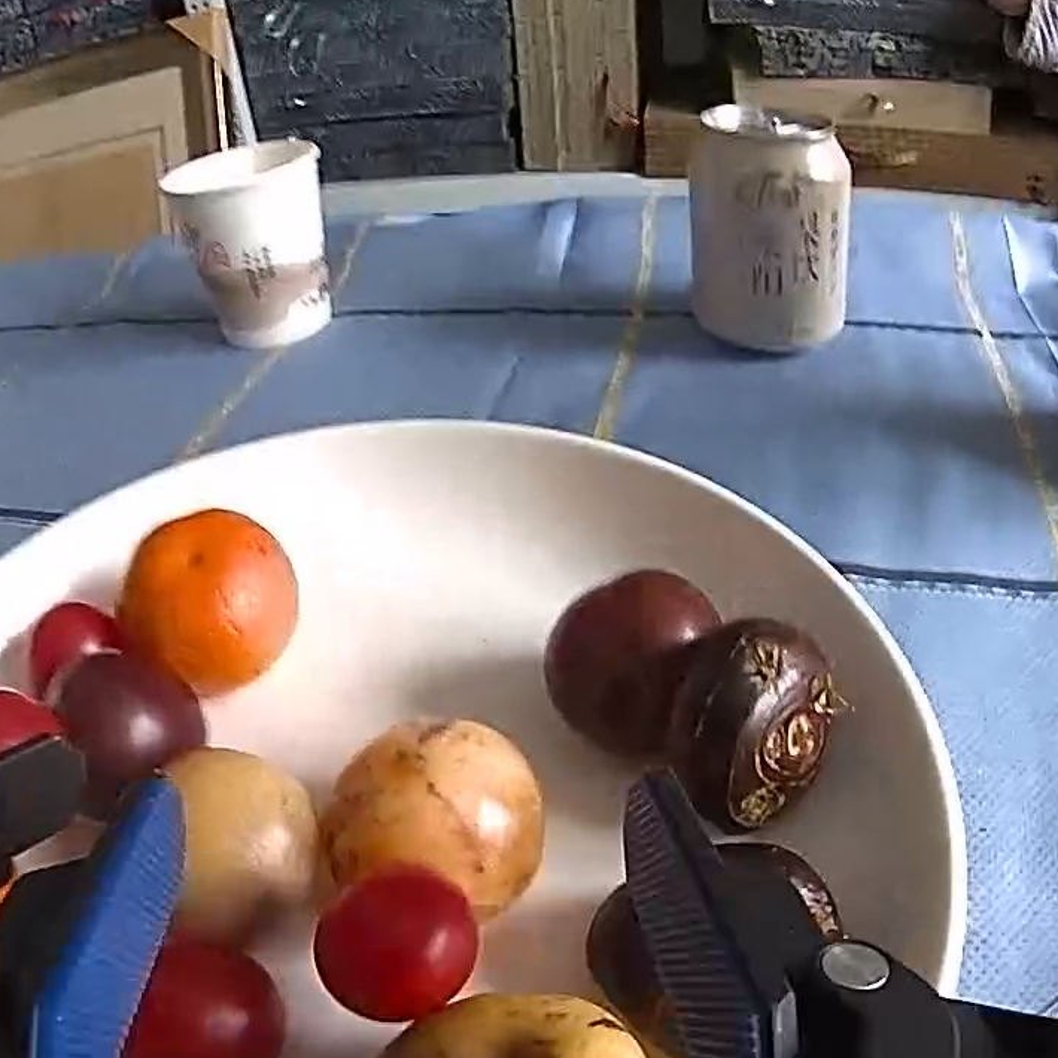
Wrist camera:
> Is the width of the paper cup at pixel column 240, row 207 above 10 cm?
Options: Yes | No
No
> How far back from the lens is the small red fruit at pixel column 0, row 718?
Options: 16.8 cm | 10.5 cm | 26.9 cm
16.8 cm
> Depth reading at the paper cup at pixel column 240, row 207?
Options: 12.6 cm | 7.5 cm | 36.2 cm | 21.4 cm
36.2 cm
